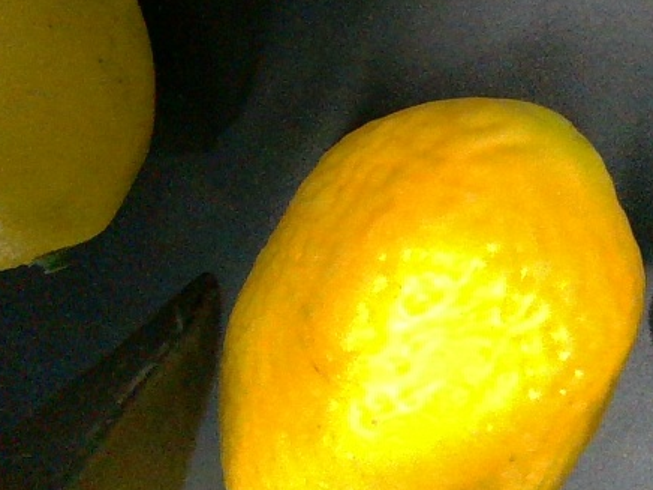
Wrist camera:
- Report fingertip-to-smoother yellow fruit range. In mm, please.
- Approximately 73 millimetres.
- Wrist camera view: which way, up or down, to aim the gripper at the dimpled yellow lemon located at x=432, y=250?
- Up.
